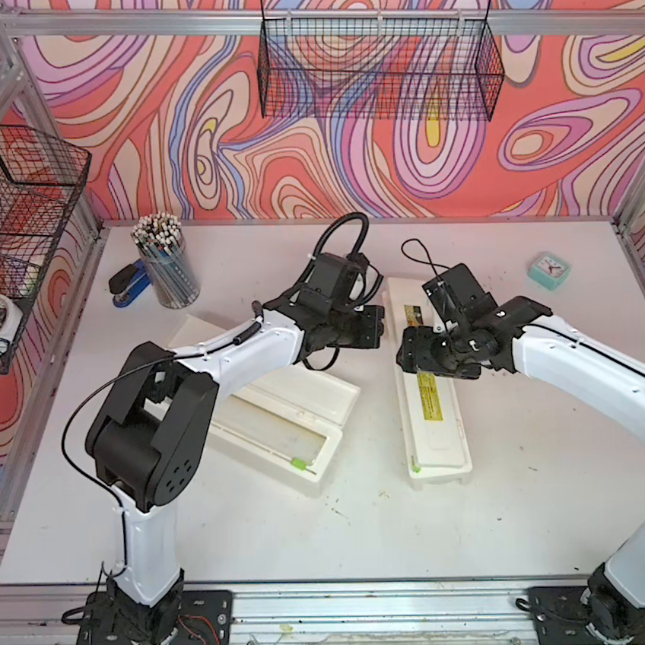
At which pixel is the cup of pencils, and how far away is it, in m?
(160, 236), 0.953 m
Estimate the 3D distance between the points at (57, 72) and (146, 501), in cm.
80.9
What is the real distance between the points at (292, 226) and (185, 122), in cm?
32.7
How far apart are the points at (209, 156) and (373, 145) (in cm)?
33.4
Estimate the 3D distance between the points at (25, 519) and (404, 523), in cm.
57.6
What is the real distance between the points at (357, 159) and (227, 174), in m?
0.27
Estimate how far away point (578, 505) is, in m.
0.84
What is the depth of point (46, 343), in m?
1.08
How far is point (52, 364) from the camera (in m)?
1.06
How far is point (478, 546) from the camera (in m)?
0.82
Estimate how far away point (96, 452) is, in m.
0.52
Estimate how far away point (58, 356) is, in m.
1.05
